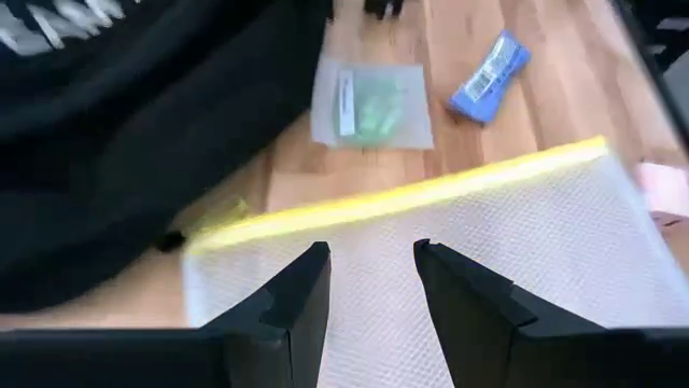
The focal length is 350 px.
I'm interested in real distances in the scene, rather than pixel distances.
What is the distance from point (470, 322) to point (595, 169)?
30.0 cm

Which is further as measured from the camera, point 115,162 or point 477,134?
point 477,134

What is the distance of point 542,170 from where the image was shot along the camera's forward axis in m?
0.294

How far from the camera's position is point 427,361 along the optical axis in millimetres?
221

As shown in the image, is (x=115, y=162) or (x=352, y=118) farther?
(x=352, y=118)

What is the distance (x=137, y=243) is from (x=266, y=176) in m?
0.098

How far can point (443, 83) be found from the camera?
1.079 ft

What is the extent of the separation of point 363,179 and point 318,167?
0.121 feet

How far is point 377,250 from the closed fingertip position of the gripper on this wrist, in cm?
14.2

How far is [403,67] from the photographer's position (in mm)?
332

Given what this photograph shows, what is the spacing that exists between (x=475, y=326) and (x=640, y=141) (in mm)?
355

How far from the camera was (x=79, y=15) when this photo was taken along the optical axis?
0.271 meters

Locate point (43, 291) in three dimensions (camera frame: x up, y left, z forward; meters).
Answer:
(-0.055, 0.176, 0.200)

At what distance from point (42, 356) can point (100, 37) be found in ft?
1.023

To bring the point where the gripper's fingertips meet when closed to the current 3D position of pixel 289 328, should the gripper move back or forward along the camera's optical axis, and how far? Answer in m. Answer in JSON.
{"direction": "back", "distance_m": 0.051}

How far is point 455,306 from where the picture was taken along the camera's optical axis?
0.081m

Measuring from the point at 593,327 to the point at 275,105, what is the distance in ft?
0.803

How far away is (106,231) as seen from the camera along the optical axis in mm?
199

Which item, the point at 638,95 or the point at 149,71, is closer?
the point at 149,71

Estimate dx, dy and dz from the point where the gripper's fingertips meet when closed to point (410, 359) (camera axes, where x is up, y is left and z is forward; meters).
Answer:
(-0.084, -0.030, 0.111)

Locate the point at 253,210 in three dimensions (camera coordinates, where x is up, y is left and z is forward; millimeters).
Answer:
(-10, 69, 255)

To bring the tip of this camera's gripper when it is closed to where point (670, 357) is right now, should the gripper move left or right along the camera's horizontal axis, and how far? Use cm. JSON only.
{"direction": "right", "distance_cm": 2.3}

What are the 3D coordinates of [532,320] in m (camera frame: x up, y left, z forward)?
(-0.021, -0.032, 0.060)

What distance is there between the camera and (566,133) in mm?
316

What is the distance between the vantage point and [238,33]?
0.867ft
